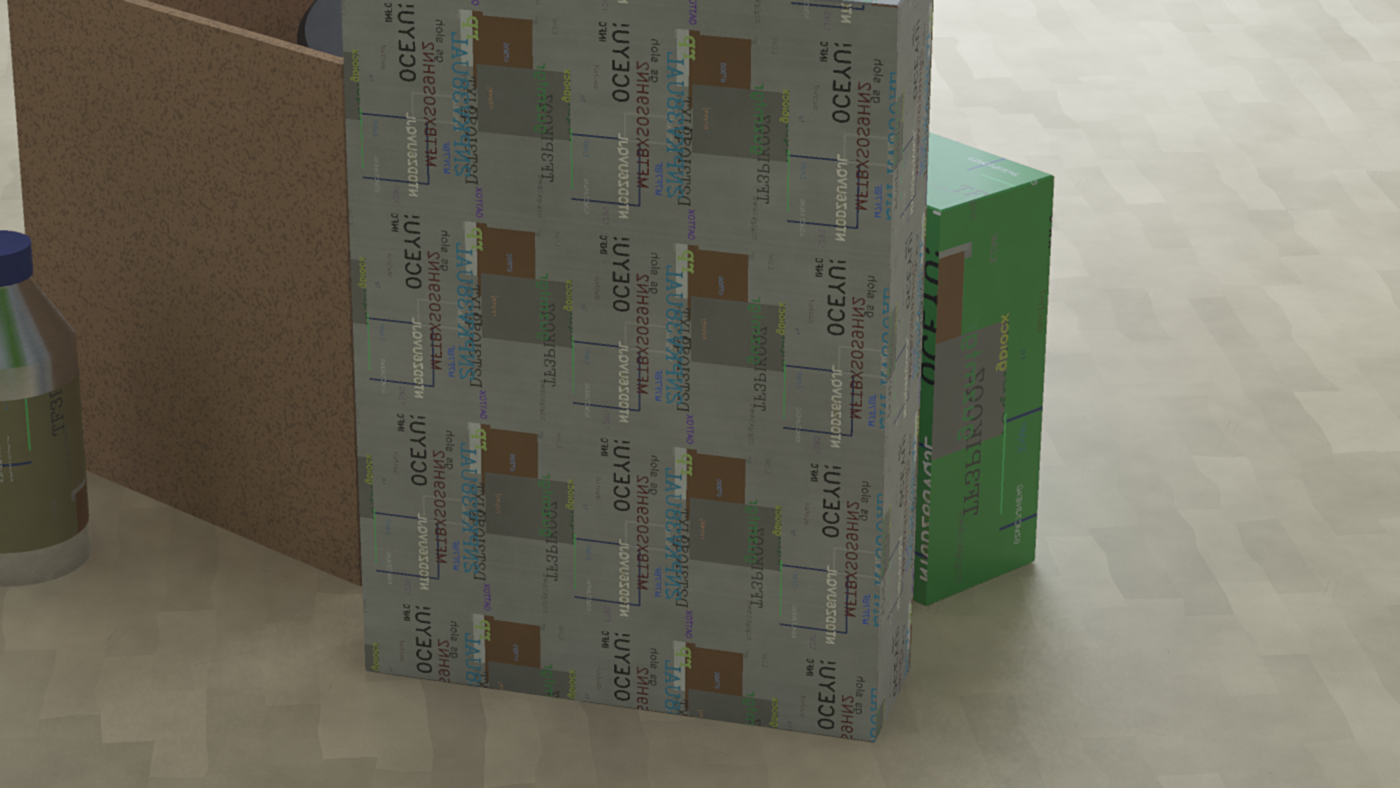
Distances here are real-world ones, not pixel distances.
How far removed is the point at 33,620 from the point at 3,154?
56.8cm

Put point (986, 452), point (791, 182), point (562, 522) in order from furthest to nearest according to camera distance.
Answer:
point (986, 452)
point (562, 522)
point (791, 182)

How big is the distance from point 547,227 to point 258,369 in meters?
0.21

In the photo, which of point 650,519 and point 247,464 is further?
point 247,464

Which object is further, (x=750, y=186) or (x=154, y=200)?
(x=154, y=200)

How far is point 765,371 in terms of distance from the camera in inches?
47.36

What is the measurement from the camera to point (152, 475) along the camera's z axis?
1436mm

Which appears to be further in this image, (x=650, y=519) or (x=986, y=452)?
(x=986, y=452)

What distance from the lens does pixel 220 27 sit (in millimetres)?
1321

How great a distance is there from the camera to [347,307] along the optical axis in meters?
1.32

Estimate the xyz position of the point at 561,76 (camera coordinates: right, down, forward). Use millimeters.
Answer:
(-48, -111, 1181)

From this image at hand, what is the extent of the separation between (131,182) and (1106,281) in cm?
52.8

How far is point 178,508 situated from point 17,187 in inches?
16.70

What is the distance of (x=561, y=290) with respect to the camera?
1.21 metres

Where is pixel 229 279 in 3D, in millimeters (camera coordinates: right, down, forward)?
(-189, -46, 1362)

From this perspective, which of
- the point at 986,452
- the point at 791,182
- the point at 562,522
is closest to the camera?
the point at 791,182

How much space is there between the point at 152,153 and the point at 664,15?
0.30 metres

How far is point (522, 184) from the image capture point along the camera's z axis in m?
1.20

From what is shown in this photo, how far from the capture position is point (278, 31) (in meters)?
1.52

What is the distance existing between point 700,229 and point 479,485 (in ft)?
0.45

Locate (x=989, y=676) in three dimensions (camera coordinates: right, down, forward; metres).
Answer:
(0.111, 0.108, 1.298)

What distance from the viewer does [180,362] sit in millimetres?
1399

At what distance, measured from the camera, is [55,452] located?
1351 millimetres
